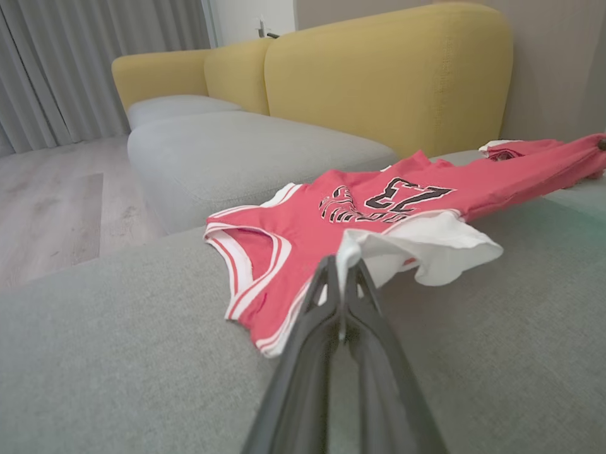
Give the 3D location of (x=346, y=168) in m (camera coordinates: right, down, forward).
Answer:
(0.103, -0.135, 0.715)

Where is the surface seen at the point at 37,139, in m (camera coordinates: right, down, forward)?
(-2.264, -0.747, 2.853)

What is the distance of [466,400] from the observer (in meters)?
0.168

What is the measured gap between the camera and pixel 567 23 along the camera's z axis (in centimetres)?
66.8

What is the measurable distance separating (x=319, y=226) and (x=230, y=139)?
655 mm

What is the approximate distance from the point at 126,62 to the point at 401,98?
2.303 m

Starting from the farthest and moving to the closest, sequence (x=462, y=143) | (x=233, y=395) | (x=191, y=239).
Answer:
(x=462, y=143) → (x=191, y=239) → (x=233, y=395)

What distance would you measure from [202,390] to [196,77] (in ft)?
8.838

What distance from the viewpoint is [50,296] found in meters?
0.314

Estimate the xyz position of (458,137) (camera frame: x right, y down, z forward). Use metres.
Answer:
(0.411, -0.238, 0.783)

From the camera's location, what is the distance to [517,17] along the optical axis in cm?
76.3

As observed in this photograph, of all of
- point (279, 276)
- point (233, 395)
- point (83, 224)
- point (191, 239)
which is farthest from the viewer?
point (83, 224)

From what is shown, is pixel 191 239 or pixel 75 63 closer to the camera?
pixel 191 239

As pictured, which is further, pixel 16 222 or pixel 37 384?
pixel 16 222

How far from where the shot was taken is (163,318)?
0.257 m

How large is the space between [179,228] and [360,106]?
25.34 inches

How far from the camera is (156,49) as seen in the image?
3.012 m

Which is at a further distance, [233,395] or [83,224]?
[83,224]

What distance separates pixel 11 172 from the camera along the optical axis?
2.260m

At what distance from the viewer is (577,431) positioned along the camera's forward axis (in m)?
0.146

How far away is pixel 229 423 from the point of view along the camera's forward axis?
175 mm

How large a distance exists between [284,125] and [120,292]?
85.6 cm

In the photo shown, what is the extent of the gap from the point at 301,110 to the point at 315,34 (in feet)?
0.929
